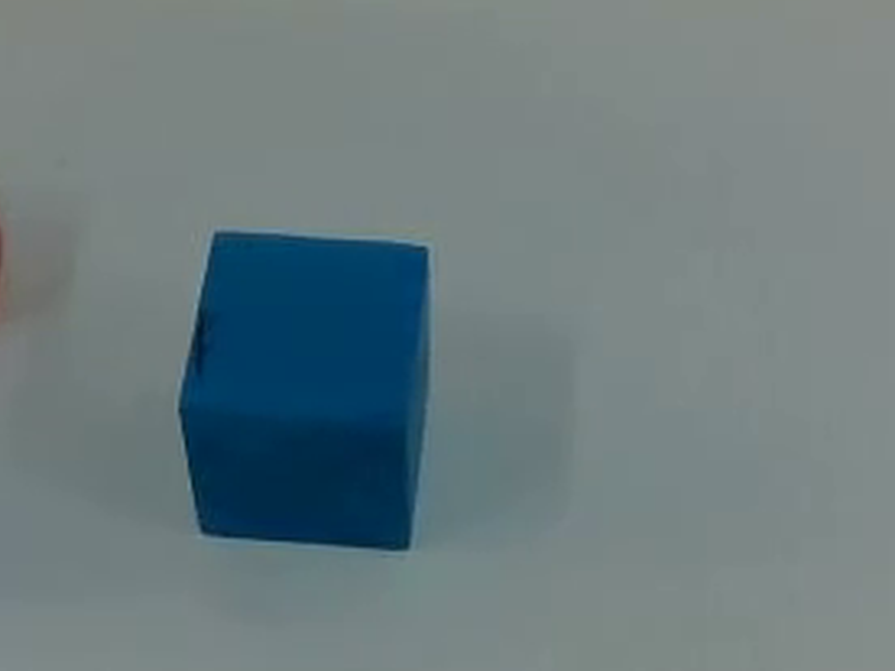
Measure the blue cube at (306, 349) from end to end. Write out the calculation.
Actual size: about 6.7 cm
Endpoints: (292, 538), (315, 241)
Size in the image = sqrt((315 - 292)^2 + (538 - 241)^2) = 298 px
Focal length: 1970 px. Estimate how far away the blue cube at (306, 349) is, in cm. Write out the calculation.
Depth = focal length * actual size / size in the image = 1970 * 6.7 / 298 = 44.3 cm
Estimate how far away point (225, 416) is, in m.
0.41
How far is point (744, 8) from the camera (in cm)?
56.7
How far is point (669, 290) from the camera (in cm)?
50.0
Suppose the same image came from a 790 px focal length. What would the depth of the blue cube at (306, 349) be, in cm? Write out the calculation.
Depth = focal length * actual size / size in the image = 790 * 6.7 / 298 = 17.8 cm
